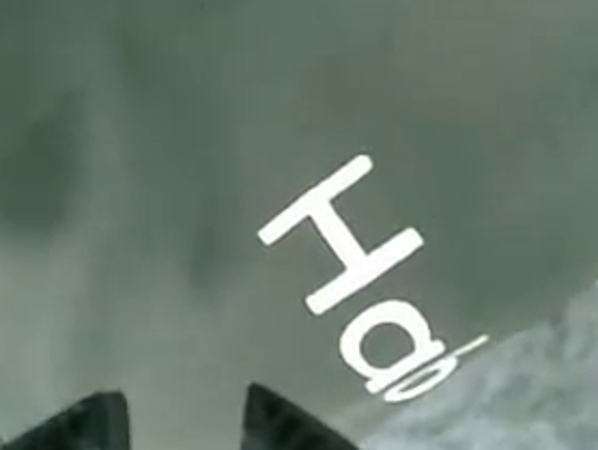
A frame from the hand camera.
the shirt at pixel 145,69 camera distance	5.7 inches.
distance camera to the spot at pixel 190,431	7.0 inches.
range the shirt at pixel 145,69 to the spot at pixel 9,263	1.6 inches.
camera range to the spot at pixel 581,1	6.0 inches.
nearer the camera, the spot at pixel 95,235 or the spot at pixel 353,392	The spot at pixel 95,235.
